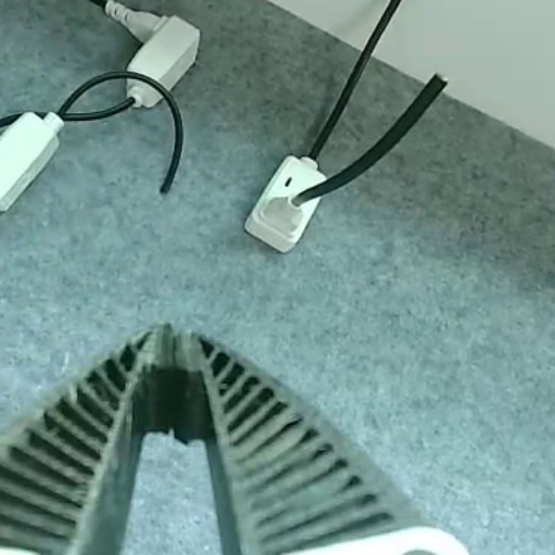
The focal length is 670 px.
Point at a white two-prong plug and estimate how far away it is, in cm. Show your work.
Pixel: (276, 221)
Opposite edges: (266, 242), (312, 160)
Size in the image = sqrt((312 - 266)**2 + (242 - 160)**2) = 94 px
True size ~ 5.7 cm
Depth = focal length * true size / size in the image = 670 * 5.7 / 94 = 40.6 cm
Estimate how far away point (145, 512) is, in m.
0.32
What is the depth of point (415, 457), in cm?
35.7
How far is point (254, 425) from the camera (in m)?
0.10
